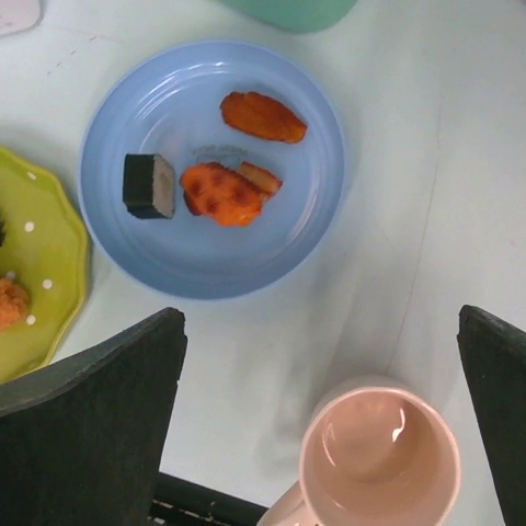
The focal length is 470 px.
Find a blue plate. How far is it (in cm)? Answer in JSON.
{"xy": [197, 260], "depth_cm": 35.7}
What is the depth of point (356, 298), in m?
0.35
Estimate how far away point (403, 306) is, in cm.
35.1
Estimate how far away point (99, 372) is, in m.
0.09
